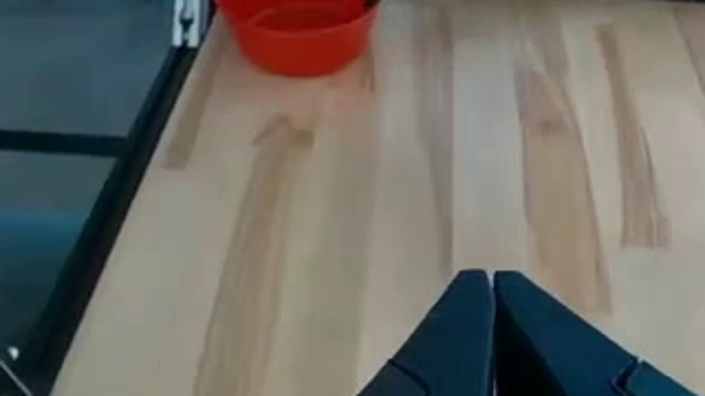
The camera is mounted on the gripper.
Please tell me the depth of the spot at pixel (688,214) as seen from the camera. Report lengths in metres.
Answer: Roughly 0.417 metres from the viewpoint.
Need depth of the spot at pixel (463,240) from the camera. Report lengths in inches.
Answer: I'd say 16.0 inches.
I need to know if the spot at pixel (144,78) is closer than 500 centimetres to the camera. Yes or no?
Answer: yes
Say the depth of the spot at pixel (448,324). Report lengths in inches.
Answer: It's 3.3 inches away.
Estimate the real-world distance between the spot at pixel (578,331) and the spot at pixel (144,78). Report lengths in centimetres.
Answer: approx 201.1 centimetres
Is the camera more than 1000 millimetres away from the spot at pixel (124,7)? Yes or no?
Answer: yes
